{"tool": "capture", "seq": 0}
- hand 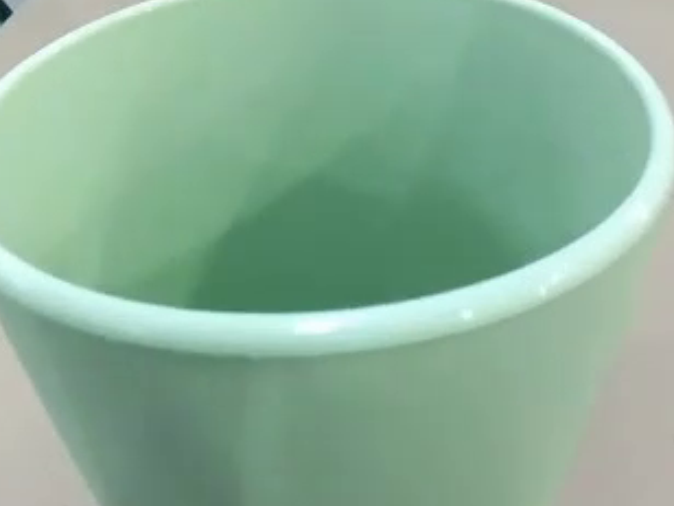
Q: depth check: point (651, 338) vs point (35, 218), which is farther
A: point (651, 338)
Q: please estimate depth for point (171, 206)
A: approx. 121 mm
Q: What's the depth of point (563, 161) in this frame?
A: approx. 102 mm
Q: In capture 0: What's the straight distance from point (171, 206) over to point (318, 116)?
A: approx. 27 mm
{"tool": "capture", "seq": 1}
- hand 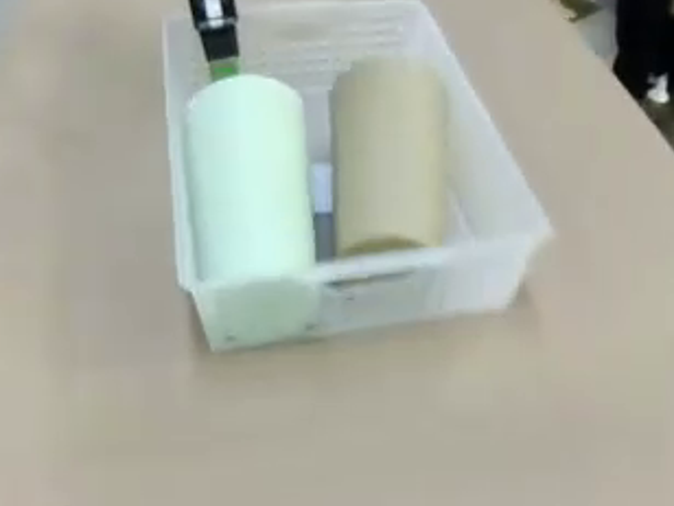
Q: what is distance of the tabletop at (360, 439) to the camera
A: approx. 432 mm
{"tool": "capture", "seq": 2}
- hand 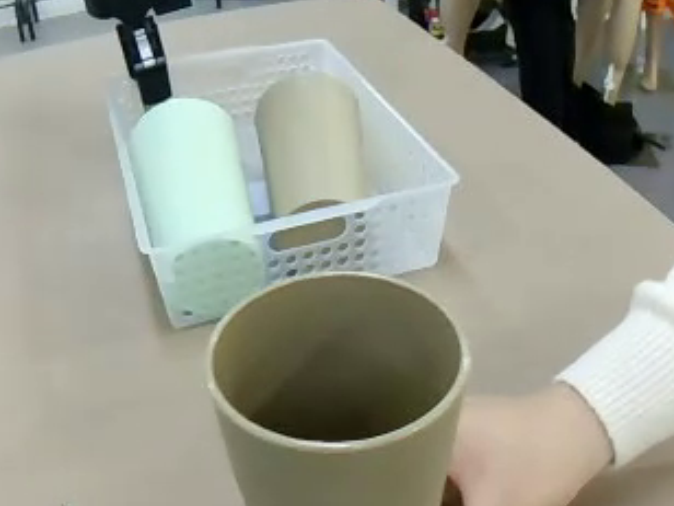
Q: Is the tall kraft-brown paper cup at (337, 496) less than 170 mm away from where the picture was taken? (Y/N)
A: N
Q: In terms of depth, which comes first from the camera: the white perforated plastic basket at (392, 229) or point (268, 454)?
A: point (268, 454)
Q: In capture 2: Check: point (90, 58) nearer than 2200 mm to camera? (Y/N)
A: Y
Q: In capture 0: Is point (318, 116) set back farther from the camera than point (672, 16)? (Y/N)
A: N
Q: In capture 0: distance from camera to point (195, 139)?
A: approx. 119 mm
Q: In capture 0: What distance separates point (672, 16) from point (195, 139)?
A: approx. 521 mm
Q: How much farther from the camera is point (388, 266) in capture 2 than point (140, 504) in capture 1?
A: 151 mm
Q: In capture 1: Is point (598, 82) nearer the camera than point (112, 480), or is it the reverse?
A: point (112, 480)
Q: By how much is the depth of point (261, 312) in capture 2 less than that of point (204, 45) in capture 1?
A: 277 mm
